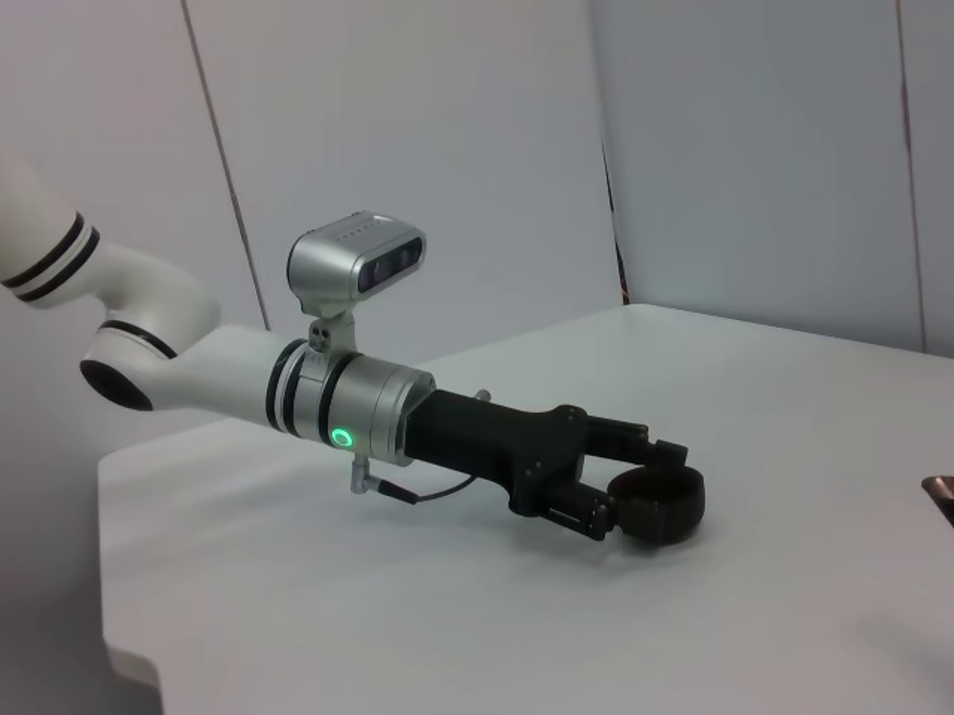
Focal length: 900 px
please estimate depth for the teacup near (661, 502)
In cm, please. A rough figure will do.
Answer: approx. 47 cm
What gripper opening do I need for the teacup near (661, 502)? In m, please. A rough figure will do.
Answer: approx. 0.05 m
